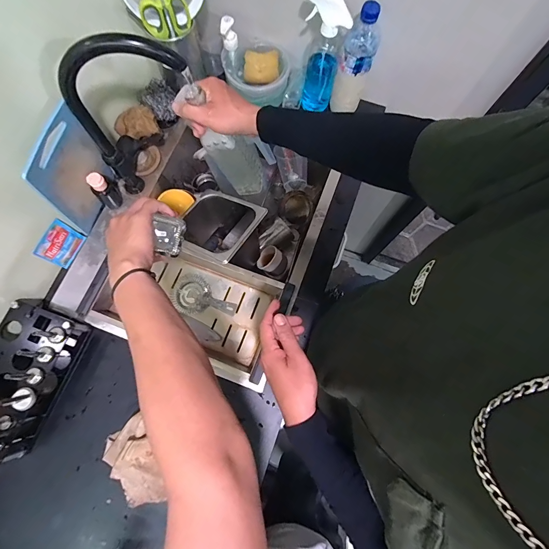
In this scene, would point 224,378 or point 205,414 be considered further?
point 224,378

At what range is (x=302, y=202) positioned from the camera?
84.5cm

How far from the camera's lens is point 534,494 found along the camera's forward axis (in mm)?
159

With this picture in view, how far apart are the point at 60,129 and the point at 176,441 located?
1.608 feet

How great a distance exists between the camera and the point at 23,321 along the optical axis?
56.1cm

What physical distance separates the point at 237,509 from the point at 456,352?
192 millimetres

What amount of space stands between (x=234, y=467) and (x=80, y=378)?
483mm

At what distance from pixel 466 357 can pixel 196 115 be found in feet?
1.535

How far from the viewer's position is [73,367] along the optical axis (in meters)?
0.595

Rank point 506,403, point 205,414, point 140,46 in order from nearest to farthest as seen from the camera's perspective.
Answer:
1. point 506,403
2. point 205,414
3. point 140,46

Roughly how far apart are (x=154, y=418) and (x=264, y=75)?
716 mm

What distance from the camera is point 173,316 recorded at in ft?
1.063

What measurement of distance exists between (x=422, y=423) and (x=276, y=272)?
0.582m

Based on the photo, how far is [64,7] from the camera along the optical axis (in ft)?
1.897

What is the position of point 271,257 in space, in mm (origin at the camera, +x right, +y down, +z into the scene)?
(-7, -42, 778)

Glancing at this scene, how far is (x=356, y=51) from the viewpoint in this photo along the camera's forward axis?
2.091 feet

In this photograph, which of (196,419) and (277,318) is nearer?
(196,419)

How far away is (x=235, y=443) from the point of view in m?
0.255

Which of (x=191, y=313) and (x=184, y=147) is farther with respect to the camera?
(x=184, y=147)

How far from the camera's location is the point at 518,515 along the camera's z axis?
16.1 cm

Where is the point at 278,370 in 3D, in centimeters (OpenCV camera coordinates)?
(0.6, 12.4, 40.4)

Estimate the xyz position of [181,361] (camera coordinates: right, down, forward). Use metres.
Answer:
(-0.083, 0.077, 0.279)

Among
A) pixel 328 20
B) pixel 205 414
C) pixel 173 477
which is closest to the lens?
pixel 173 477
